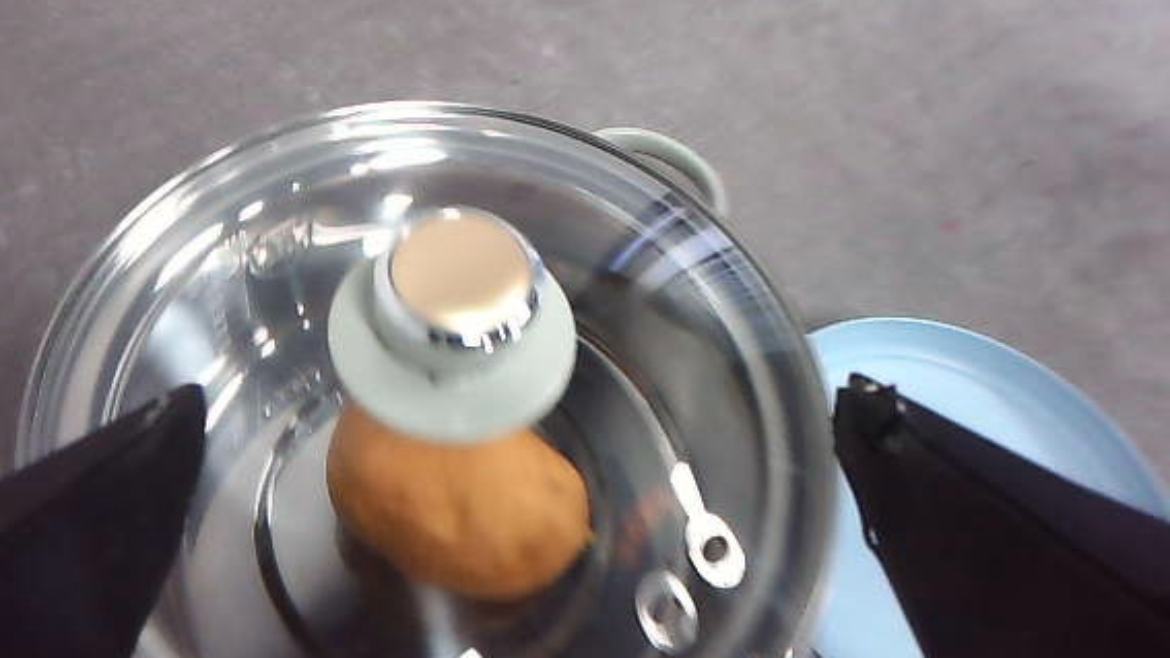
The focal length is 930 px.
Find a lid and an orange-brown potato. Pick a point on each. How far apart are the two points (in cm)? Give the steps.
Lid: at (686, 415), depth ≈ 34.5 cm
Orange-brown potato: at (483, 518), depth ≈ 30.5 cm
Offset in the image plane ≈ 7.7 cm
Depth offset = 34.5 − 30.5 = 4.0 cm
Total distance = √(offset in the image plane² + depth offset²) = √(7.7² + 4.0²) = 8.7 cm
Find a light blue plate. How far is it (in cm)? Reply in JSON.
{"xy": [956, 372], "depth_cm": 47.5}
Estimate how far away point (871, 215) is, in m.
0.551
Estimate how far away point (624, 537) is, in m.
0.327
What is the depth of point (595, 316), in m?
0.372
